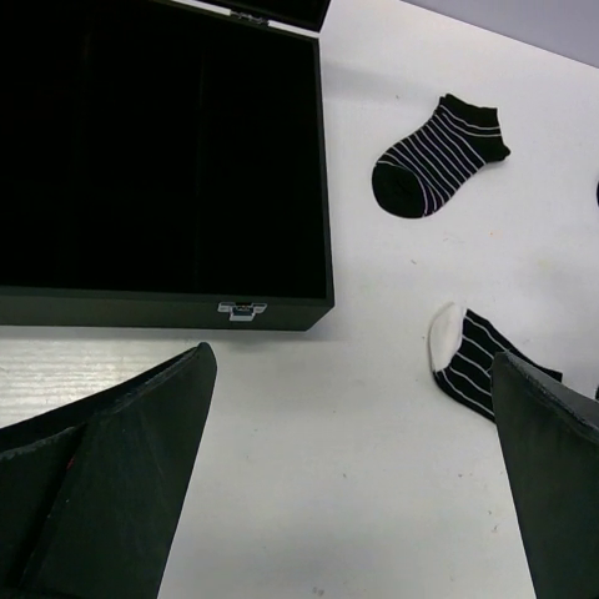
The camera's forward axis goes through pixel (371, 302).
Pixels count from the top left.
[request] so where's the striped sock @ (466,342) relative to the camera? x, y, z please, in cm, axes x forward, y left, z up.
[reply] (47.2, -9.1, -3.8)
[request] position of the latch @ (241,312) wrt camera, x forward, y left, z up, units cm?
[reply] (32.4, 8.6, -0.6)
